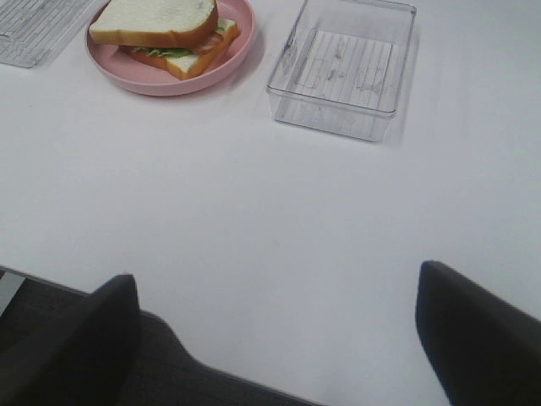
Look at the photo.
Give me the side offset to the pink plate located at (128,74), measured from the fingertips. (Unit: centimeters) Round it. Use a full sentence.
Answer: In the left-right direction, the pink plate is displaced from the claw by 16 centimetres left.
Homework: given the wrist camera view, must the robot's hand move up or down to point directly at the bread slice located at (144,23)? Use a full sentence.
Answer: To aim directly at the bread slice located at (144,23), the end effector must shift, in its own camera frame, up.
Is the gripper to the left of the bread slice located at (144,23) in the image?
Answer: no
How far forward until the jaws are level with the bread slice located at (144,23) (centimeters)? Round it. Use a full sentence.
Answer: The forward distance from the fingertips along the approach axis to the bread slice located at (144,23) is 41 centimetres.
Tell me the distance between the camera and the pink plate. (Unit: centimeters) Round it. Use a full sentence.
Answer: The pink plate appears at a camera distance of 50 centimetres.
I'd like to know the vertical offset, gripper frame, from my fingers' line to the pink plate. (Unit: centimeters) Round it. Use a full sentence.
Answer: Viewed through the wrist-mounted camera, the pink plate is displaced vertically from the gripper's boresight by 2 centimetres up.
